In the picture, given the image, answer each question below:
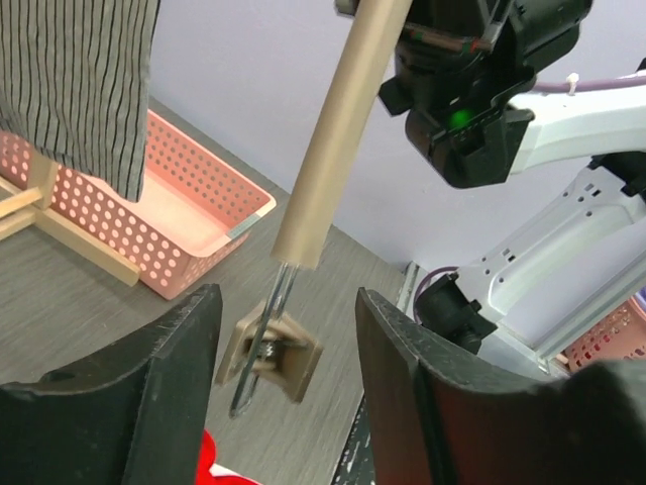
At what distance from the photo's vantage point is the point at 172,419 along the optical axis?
0.09 m

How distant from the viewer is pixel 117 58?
8.22 inches

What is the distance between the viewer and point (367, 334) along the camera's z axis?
123 mm

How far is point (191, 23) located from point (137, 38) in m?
0.74

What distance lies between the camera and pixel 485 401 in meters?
0.05

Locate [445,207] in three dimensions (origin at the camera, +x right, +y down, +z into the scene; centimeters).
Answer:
(22.4, -6.4, 82.2)

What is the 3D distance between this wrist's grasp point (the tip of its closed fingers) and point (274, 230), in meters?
0.57

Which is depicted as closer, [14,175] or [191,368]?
[191,368]

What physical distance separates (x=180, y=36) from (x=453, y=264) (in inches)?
27.73

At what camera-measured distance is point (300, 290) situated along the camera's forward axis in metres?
0.63

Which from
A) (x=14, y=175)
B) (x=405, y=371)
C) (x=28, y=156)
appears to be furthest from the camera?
(x=14, y=175)

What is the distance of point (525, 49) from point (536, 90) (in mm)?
81

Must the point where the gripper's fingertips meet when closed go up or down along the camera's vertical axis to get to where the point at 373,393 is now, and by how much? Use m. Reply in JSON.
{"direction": "down", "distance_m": 0.021}

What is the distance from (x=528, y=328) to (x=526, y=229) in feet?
1.38

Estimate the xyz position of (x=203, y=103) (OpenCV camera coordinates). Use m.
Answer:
(-0.249, -0.288, 0.888)

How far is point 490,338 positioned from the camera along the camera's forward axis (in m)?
0.80

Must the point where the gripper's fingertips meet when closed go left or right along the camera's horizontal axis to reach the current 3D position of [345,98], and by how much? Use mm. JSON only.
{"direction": "right", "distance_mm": 19}

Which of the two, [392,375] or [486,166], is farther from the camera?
[486,166]

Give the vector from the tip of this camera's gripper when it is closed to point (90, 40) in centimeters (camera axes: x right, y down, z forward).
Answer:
(-10.4, -12.0, 6.2)

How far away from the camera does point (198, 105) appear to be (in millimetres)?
892

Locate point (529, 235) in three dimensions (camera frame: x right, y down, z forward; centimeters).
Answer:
(22.8, -0.7, 49.8)

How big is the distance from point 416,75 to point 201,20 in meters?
0.70

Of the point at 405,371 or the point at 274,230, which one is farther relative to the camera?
the point at 274,230

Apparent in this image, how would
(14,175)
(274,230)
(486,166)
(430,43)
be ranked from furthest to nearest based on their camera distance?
(274,230)
(14,175)
(486,166)
(430,43)

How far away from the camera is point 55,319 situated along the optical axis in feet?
1.29

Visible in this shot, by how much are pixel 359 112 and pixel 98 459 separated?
106mm

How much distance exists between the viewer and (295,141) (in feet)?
2.82
